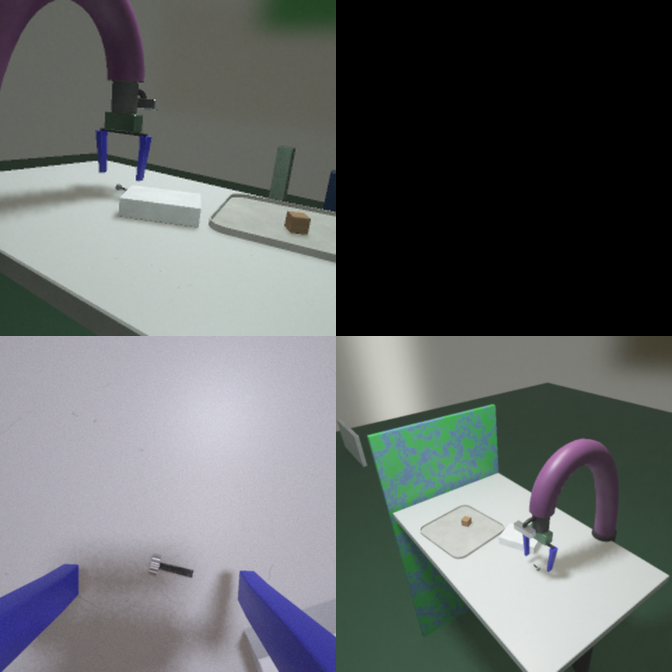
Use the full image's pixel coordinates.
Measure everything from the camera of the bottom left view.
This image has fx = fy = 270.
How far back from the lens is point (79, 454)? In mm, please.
Around 182 mm
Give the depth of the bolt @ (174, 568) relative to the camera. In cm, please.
Around 18 cm
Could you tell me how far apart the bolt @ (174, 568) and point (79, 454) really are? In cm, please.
Around 10 cm
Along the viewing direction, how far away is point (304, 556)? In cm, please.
Around 18 cm
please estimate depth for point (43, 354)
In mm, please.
Around 179 mm
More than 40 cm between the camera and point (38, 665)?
No
